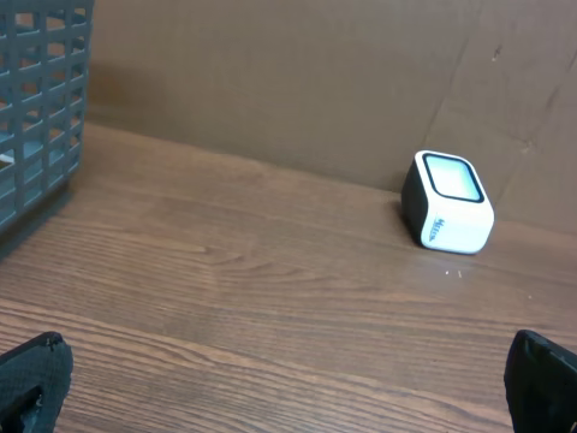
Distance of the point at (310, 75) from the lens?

Looks like 56.0 cm.

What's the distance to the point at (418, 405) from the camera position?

Its depth is about 29.2 cm.

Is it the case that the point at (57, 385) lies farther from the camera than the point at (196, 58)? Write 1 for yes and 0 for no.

0

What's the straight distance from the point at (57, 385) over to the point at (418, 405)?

About 27.3 cm, straight-line.

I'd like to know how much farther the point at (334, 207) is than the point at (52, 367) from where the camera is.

Roughly 45.4 cm farther from the camera.

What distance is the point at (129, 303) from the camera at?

It's roughly 31.4 cm from the lens.

